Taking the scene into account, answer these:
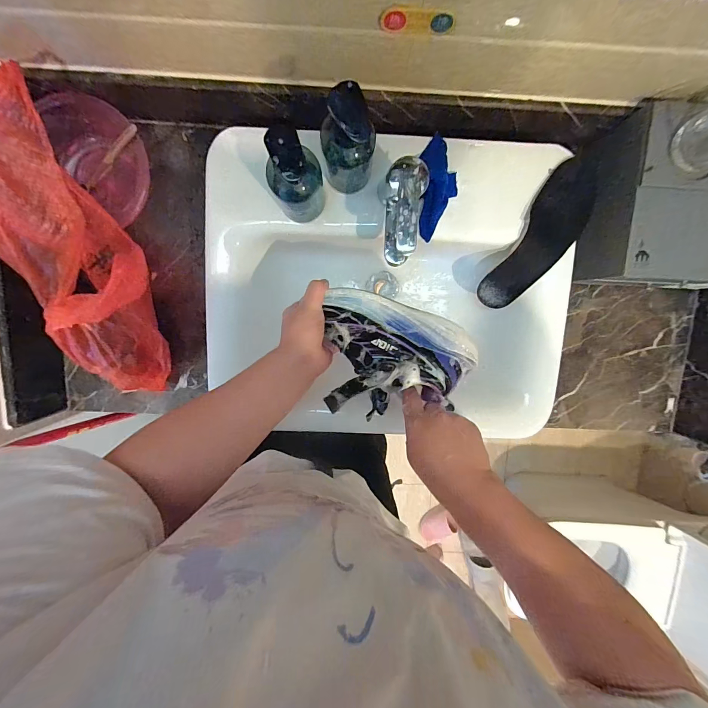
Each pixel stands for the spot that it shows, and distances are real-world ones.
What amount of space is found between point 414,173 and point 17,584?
1.426 ft

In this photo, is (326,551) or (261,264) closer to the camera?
(326,551)

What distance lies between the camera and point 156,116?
1.813ft

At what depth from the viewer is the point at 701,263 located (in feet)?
1.55

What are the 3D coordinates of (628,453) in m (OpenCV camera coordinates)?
(1.173, 0.425, 1.442)

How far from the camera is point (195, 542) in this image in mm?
194

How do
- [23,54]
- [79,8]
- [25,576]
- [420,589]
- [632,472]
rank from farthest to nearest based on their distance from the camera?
[632,472] → [23,54] → [79,8] → [420,589] → [25,576]

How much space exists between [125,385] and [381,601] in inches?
19.79

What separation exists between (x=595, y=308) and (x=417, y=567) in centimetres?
59.6

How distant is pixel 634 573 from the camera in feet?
3.58

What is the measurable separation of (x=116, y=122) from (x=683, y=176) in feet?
2.69

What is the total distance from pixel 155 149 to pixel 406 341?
0.52 m

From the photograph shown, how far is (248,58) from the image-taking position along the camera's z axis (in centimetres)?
42.7

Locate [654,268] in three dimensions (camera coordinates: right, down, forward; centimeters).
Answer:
(42.4, -12.1, 47.7)

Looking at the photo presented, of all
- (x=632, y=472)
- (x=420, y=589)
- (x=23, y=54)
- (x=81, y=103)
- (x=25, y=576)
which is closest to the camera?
(x=25, y=576)

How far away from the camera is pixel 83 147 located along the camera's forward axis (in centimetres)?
53.1

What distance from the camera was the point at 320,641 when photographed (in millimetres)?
177

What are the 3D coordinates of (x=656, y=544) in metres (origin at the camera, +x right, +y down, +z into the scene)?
(0.915, 0.577, 1.023)

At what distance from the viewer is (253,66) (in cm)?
43.7

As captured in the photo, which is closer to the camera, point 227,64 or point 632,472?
point 227,64

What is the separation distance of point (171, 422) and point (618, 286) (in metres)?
0.72

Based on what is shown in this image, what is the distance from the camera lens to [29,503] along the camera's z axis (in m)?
0.20

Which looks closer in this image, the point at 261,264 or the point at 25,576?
the point at 25,576
